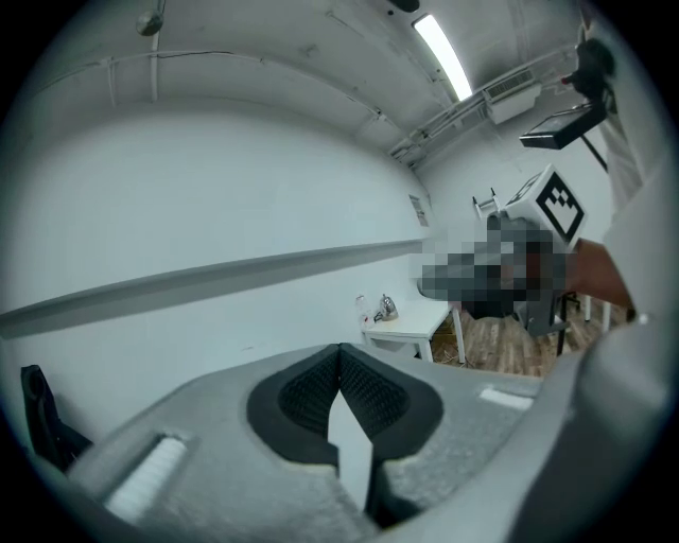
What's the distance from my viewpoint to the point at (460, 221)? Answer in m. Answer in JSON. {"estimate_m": 2.41}
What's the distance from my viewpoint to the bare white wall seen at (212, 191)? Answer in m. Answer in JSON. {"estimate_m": 0.71}
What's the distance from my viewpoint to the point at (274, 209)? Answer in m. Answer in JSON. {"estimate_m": 0.93}
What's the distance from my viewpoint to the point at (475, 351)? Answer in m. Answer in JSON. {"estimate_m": 1.35}
